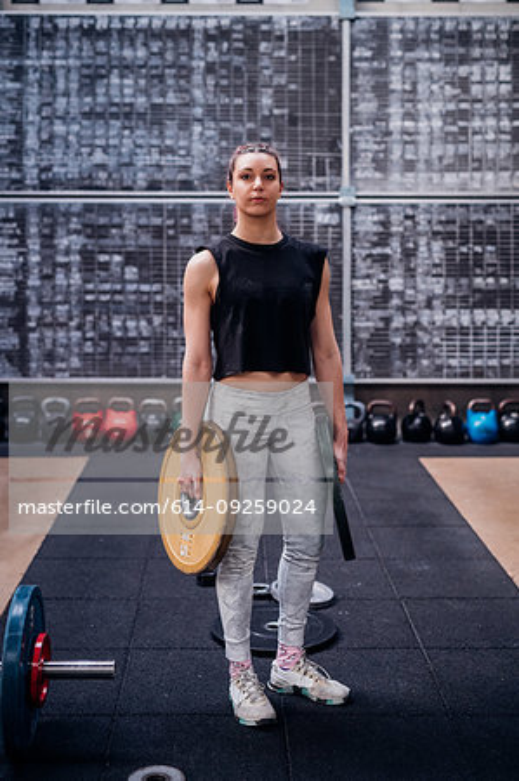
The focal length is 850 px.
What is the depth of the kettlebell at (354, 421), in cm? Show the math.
Edge pixels: (354, 400), (357, 442)
True span ≈ 27.0 cm
Apparent span = sqrt((357 - 354)^2 + (442 - 400)^2) = 42 px
Depth = focal length * true span / apparent span = 850 * 27.0 / 42 = 546.4 cm
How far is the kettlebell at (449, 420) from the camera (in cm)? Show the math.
Edge pixels: (448, 400), (448, 445)
True span ≈ 27.8 cm
Apparent span = 445 - 400 = 45 px
Depth = focal length * true span / apparent span = 850 * 27.8 / 45 = 525.1 cm
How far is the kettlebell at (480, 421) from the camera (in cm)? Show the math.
Edge pixels: (482, 398), (482, 444)
True span ≈ 28.8 cm
Apparent span = 444 - 398 = 46 px
Depth = focal length * true span / apparent span = 850 * 28.8 / 46 = 532.2 cm
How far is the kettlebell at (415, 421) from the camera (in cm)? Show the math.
Edge pixels: (416, 399), (416, 443)
True span ≈ 27.7 cm
Apparent span = 443 - 399 = 44 px
Depth = focal length * true span / apparent span = 850 * 27.7 / 44 = 535.1 cm
